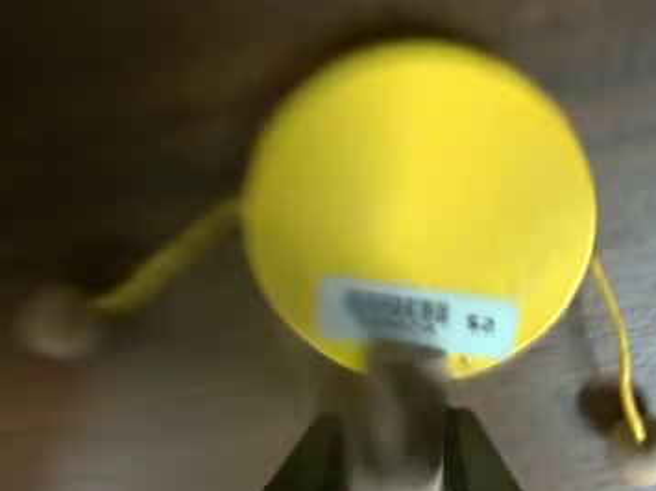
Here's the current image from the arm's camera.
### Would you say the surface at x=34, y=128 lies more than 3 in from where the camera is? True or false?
True.

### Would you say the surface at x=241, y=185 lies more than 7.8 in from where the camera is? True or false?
False.

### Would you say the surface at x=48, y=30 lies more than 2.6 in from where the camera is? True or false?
True.

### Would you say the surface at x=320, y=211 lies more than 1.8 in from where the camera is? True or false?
True.

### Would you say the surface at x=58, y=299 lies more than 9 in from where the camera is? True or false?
False.

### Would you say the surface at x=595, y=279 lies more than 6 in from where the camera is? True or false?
False.

